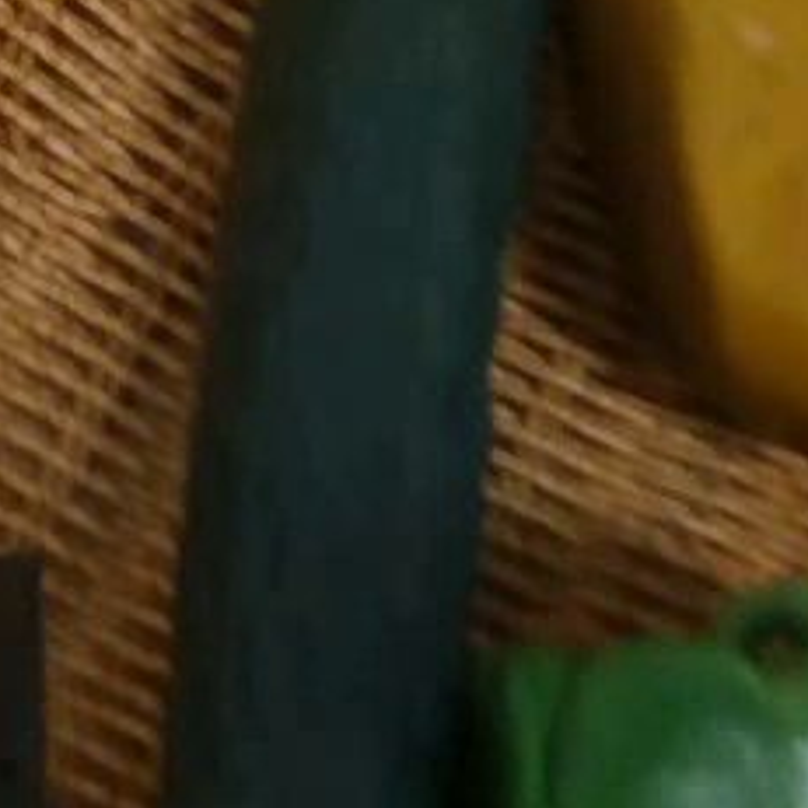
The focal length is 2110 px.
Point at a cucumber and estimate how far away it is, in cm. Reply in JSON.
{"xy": [386, 124], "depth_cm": 27.8}
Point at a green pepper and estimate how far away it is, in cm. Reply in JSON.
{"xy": [760, 778], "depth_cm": 23.5}
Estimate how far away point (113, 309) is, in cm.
31.2
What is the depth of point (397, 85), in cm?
27.9
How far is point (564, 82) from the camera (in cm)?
32.0
